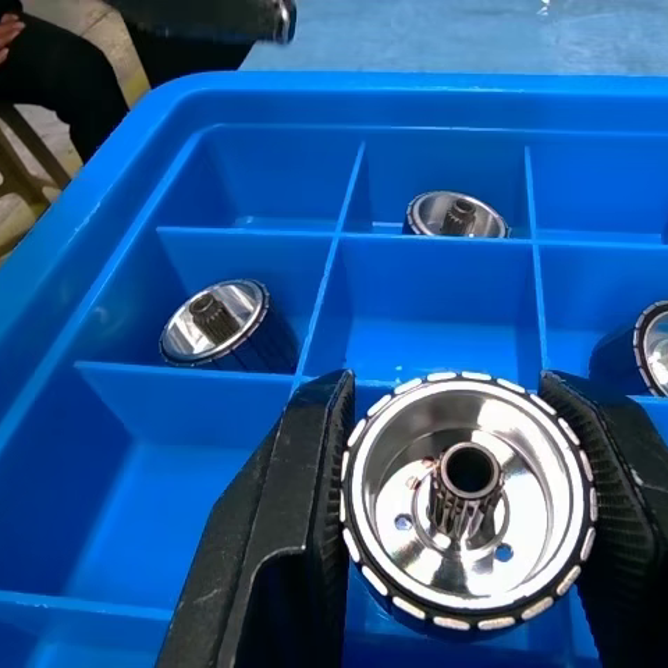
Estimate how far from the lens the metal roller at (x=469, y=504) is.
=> About 7 cm.
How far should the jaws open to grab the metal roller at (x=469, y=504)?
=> It measures about 3 cm.
